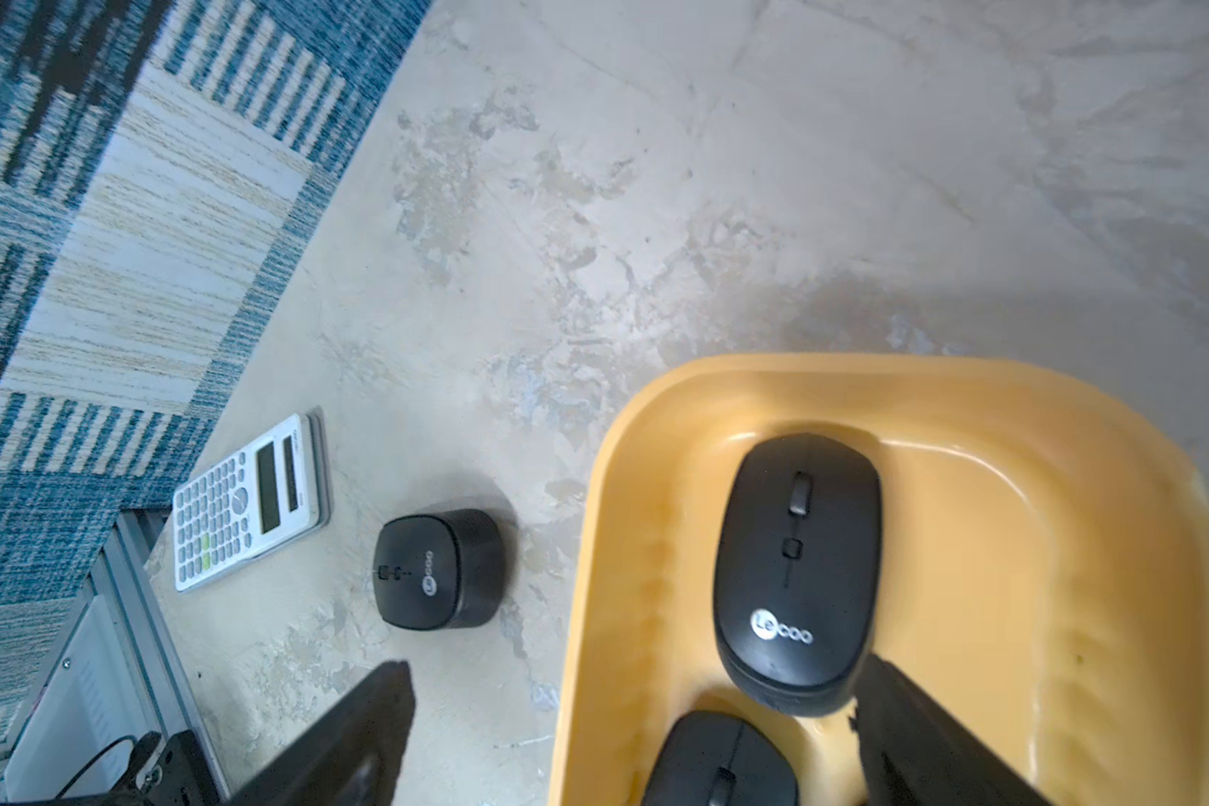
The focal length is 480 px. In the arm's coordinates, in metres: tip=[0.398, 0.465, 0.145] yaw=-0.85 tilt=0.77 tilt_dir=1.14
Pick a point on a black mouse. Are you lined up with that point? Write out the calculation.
Black mouse: pixel (795, 584)
Spot straight below the gripper: (727, 629)
Error right in the picture: about 0.025 m
Error up in the picture: about 0.017 m
Picture right, in the arm's axes = (cos(yaw), sin(yaw)) = (cos(-0.85), sin(-0.85)) = (0.660, -0.751)
Picture up, in the arm's axes = (-sin(yaw), cos(yaw)) = (0.751, 0.660)
Move = error right * picture right + error up * picture up = 0.025 * (0.660, -0.751) + 0.017 * (0.751, 0.660) = (0.029, -0.008) m
Target = tip + move = (0.398, 0.465) + (0.029, -0.008) = (0.427, 0.457) m
Length of the move = sqrt(0.029^2 + (-0.008)^2) = 0.030 m
Lined up (within 0.02 m)? 0.030 >= 0.02, so no
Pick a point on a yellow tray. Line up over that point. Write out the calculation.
Yellow tray: pixel (1058, 607)
Spot straight below the gripper: (727, 629)
Error right in the picture: about 0.109 m
Error up in the picture: about 0.011 m
Picture right, in the arm's axes = (cos(yaw), sin(yaw)) = (cos(-0.85), sin(-0.85)) = (0.660, -0.751)
Picture up, in the arm's axes = (-sin(yaw), cos(yaw)) = (0.751, 0.660)
Move = error right * picture right + error up * picture up = 0.109 * (0.660, -0.751) + 0.011 * (0.751, 0.660) = (0.080, -0.075) m
Target = tip + move = (0.398, 0.465) + (0.080, -0.075) = (0.478, 0.390) m
Length of the move = sqrt(0.080^2 + (-0.075)^2) = 0.110 m
Lined up to begin with (within 0.02 m)? 0.110 >= 0.02, so no
